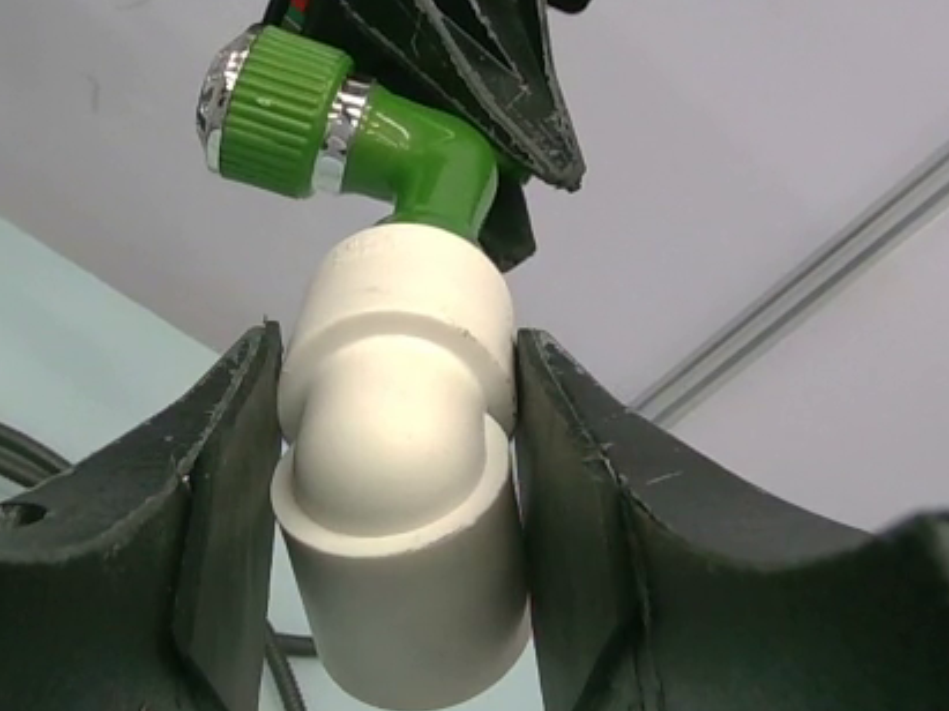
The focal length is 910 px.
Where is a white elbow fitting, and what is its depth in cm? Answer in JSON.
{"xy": [393, 492], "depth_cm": 11.8}
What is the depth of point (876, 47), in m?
0.734
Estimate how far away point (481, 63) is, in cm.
23.0
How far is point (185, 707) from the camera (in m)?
0.079
